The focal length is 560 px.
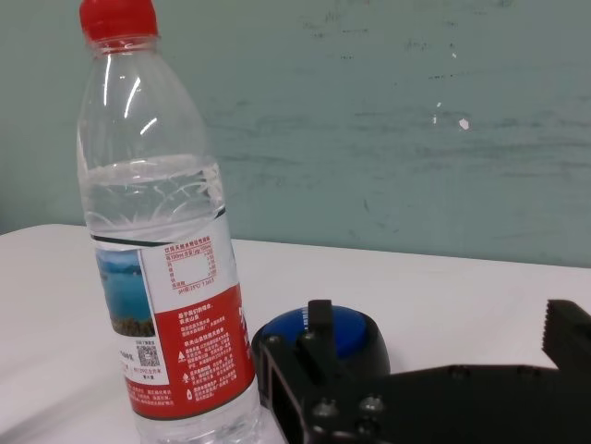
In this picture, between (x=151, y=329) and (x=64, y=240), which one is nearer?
(x=151, y=329)

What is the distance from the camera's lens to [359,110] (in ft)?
1.781

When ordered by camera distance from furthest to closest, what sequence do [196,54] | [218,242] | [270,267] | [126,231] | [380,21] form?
1. [196,54]
2. [270,267]
3. [380,21]
4. [218,242]
5. [126,231]

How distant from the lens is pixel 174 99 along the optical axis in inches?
9.91

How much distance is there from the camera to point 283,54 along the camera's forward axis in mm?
574

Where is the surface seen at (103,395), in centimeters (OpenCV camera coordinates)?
(-13.1, 10.8, 36.9)

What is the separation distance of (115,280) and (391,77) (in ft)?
1.152

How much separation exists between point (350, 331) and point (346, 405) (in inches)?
9.12

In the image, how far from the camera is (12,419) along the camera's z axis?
13.93 inches

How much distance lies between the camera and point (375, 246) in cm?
57.9

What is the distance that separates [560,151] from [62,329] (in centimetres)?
44.0

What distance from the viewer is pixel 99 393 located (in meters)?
0.371

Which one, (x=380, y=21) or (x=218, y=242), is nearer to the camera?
(x=218, y=242)

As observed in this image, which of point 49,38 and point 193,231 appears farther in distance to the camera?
point 49,38

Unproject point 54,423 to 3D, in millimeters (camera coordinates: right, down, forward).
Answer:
(-152, 118, 344)

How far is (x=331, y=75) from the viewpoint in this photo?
548 mm

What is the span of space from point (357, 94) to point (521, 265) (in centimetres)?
21.6

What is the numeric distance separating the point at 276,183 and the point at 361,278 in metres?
0.177

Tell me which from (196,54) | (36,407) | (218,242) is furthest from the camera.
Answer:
(196,54)

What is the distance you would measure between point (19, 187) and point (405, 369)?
0.836 m

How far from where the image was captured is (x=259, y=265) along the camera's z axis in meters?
0.581

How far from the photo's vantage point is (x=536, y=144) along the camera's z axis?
0.459m

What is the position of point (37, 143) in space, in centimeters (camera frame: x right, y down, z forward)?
(-41.9, -13.5, 88.6)
